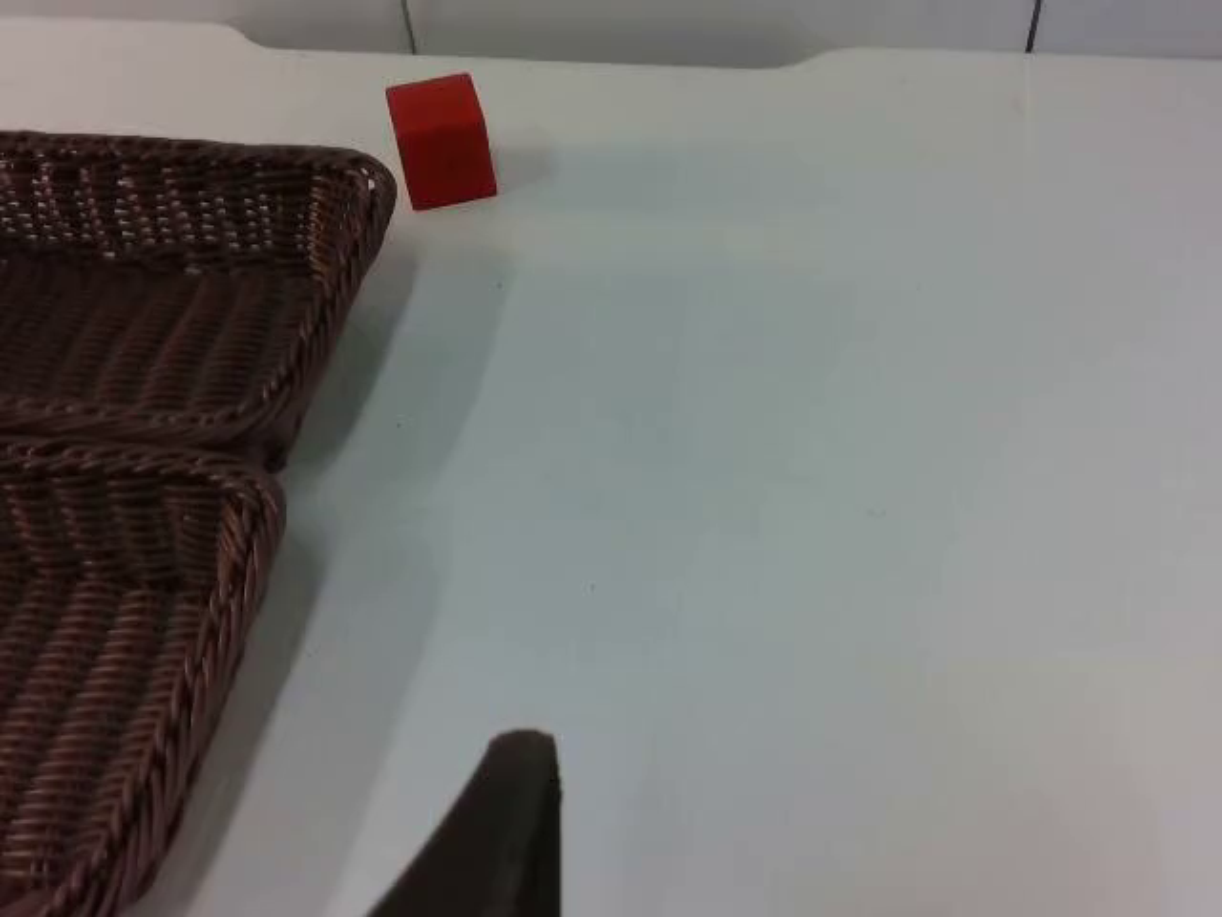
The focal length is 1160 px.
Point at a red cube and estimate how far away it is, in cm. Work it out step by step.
Location: (442, 140)
Endpoints: (429, 78), (455, 205)
Apparent span = sqrt((455 - 429)^2 + (205 - 78)^2) = 130 px
Physical span: about 6.9 cm
Distance = focal length * physical span / apparent span = 1160 * 6.9 / 130 = 61.6 cm
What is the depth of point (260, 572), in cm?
41.7
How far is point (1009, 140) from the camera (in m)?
0.662
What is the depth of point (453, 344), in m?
0.580
